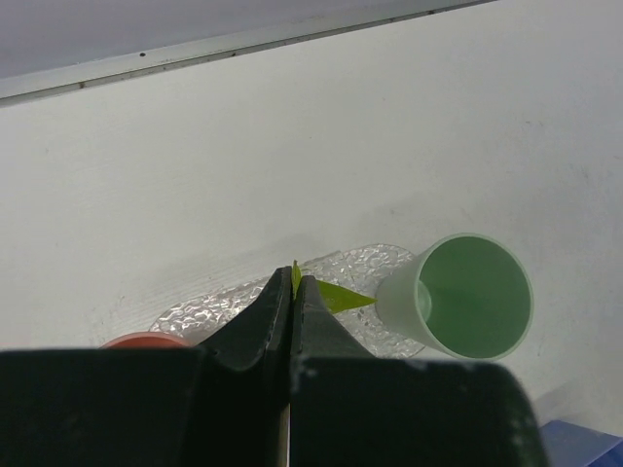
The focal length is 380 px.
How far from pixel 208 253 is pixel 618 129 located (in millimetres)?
517

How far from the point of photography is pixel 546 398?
0.388m

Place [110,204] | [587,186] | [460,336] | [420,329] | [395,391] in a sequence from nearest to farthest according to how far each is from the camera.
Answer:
1. [395,391]
2. [420,329]
3. [460,336]
4. [110,204]
5. [587,186]

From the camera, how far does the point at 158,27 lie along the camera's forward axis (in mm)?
398

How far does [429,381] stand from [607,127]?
1.933ft

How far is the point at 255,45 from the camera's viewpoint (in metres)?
0.437

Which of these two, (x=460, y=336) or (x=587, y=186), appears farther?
(x=587, y=186)

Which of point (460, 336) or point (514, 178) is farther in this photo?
point (514, 178)

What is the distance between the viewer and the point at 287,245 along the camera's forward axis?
380 mm

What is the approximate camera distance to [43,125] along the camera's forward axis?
36.9 cm

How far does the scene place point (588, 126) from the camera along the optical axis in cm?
46.7

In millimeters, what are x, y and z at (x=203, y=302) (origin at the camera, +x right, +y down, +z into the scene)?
(-98, 60, 356)

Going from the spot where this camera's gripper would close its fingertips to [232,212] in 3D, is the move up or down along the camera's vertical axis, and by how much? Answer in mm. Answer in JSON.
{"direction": "up", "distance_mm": 42}

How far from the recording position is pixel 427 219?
0.409 meters

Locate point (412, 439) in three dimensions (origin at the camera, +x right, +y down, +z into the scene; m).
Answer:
(0.008, 0.015, 0.029)

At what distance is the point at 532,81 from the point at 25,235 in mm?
583

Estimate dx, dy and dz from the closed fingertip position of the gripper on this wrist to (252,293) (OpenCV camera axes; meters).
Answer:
(-0.049, 0.036, 0.216)

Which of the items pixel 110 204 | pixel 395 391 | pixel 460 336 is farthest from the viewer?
pixel 110 204

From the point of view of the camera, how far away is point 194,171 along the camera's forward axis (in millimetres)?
382

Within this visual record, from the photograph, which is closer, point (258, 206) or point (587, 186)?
point (258, 206)

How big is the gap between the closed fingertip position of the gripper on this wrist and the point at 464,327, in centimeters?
22.3

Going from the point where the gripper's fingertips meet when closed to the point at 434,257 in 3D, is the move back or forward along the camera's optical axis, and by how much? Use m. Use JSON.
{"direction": "forward", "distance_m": 0.163}

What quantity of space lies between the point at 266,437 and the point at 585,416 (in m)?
0.462

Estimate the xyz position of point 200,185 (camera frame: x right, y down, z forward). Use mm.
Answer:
(-109, -52, 380)

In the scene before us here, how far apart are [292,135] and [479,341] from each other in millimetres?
265

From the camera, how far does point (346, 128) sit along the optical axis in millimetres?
417

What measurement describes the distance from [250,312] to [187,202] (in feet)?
0.980
